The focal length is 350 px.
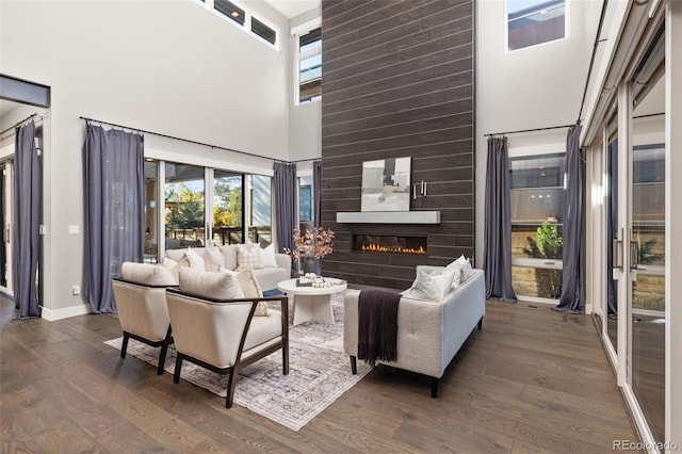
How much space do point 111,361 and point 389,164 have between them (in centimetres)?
474

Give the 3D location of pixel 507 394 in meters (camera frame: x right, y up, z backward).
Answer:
(1.18, -1.19, -2.50)

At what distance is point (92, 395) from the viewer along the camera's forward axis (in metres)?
2.48

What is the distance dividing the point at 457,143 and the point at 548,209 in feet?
5.38

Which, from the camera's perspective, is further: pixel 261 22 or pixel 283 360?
pixel 261 22

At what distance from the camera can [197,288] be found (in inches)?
96.7

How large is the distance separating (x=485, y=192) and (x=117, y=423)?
5.10 metres

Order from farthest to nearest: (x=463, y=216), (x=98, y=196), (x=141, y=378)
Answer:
1. (x=463, y=216)
2. (x=98, y=196)
3. (x=141, y=378)

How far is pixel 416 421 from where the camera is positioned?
7.15 ft

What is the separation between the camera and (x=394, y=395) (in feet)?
8.20

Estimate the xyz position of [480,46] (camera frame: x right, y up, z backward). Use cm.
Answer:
(219, 284, -556)

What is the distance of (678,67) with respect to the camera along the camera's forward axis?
1.47m

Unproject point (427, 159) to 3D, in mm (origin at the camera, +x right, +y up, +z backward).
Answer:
(1425, 1110, -5793)

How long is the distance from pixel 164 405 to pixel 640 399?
3.00m

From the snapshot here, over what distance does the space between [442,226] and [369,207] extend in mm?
1326

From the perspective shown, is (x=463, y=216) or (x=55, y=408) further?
(x=463, y=216)

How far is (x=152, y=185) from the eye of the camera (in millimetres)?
5473

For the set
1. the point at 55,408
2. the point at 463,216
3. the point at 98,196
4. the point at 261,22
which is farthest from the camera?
the point at 261,22

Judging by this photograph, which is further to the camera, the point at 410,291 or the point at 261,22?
the point at 261,22

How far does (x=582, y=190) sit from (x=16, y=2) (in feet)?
23.7

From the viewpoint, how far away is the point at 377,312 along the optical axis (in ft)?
8.68

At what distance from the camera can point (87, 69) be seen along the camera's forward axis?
15.0ft

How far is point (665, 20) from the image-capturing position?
1566 mm
